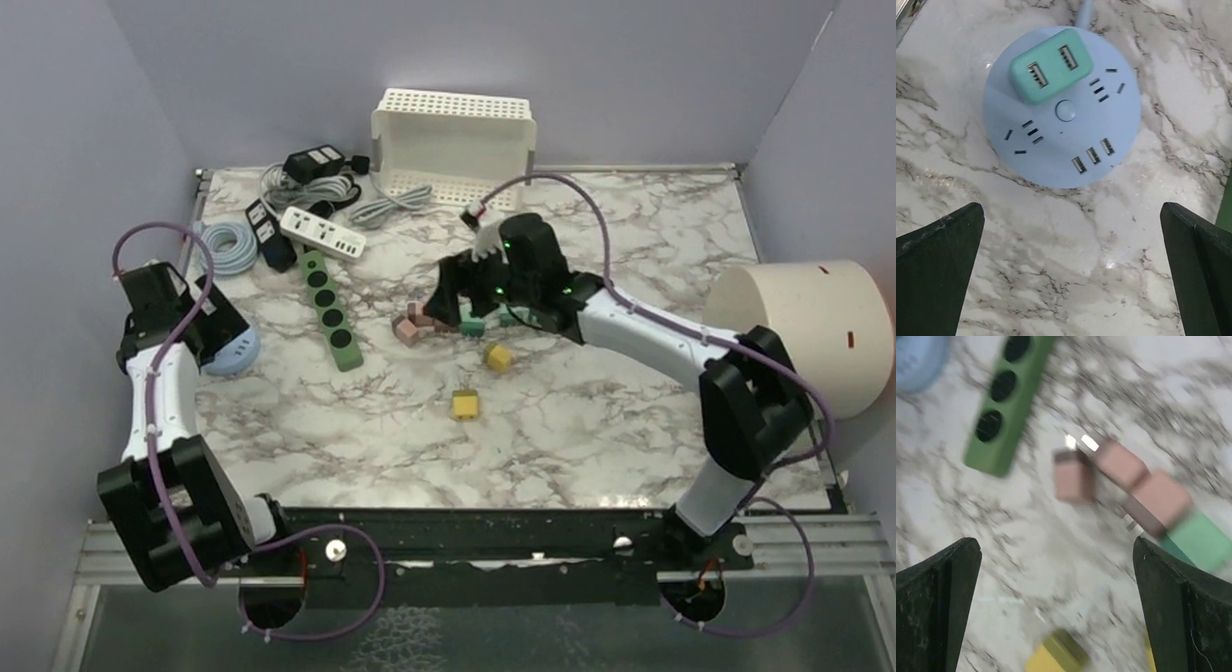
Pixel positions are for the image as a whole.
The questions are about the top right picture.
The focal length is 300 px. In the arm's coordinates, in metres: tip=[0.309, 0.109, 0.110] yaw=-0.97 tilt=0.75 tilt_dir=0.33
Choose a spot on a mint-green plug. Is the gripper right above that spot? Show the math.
Mint-green plug: at (1045, 64)
Going straight down, the gripper lands at: (1054, 184)
Gap right in the image ≈ -0.010 m
Gap up in the image ≈ 0.071 m
Image right, in the arm's axes = (cos(yaw), sin(yaw)) = (cos(-0.97), sin(-0.97)) = (0.565, -0.825)
Image up, in the arm's axes = (-sin(yaw), cos(yaw)) = (0.825, 0.565)
Move = gap right * image right + gap up * image up = -0.010 * (0.565, -0.825) + 0.071 * (0.825, 0.565) = (0.053, 0.048) m
Target = tip + move = (0.309, 0.109) + (0.053, 0.048) = (0.362, 0.157) m
Distance to move = sqrt(0.053^2 + 0.048^2) = 0.072 m
Lined up (within 0.02 m)? 0.072 >= 0.02, so no
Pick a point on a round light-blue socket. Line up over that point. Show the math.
Round light-blue socket: at (1065, 134)
Going straight down, the gripper lands at: (1054, 184)
Gap right in the image ≈ 0.008 m
Gap up in the image ≈ 0.035 m
Image right, in the arm's axes = (cos(yaw), sin(yaw)) = (cos(-0.97), sin(-0.97)) = (0.565, -0.825)
Image up, in the arm's axes = (-sin(yaw), cos(yaw)) = (0.825, 0.565)
Move = gap right * image right + gap up * image up = 0.008 * (0.565, -0.825) + 0.035 * (0.825, 0.565) = (0.033, 0.013) m
Target = tip + move = (0.309, 0.109) + (0.033, 0.013) = (0.342, 0.122) m
Distance to move = sqrt(0.033^2 + 0.013^2) = 0.035 m
Lined up before moving (within 0.02 m)? 0.035 >= 0.02, so no
